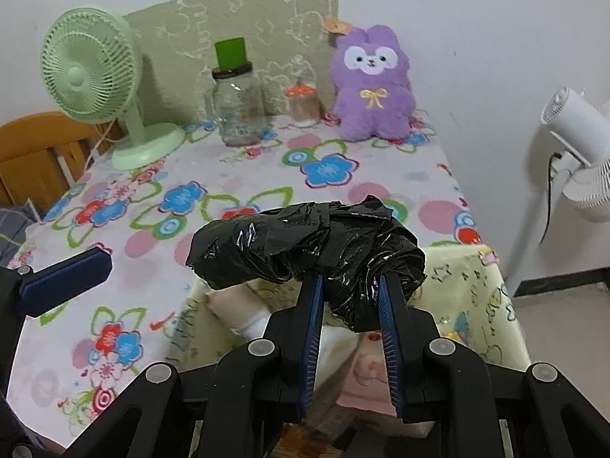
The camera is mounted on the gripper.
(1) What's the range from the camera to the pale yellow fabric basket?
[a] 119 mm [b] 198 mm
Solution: [b]
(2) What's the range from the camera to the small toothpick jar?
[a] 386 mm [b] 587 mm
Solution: [b]
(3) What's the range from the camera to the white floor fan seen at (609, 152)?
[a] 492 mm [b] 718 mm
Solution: [a]
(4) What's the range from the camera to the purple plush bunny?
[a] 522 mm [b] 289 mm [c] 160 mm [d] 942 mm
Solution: [a]
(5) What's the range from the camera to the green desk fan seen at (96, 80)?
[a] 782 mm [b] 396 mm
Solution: [b]
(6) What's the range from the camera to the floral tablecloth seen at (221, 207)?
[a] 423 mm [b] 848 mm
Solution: [a]
